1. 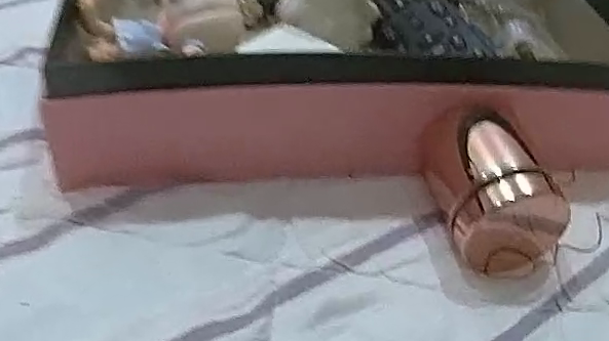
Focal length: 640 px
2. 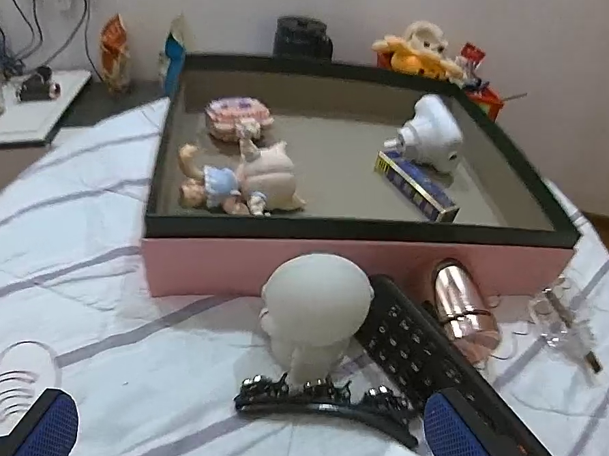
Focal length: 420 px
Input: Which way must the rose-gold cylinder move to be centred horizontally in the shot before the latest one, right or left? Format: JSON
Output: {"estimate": "left"}
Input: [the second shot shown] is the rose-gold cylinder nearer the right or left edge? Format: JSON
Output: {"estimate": "right"}
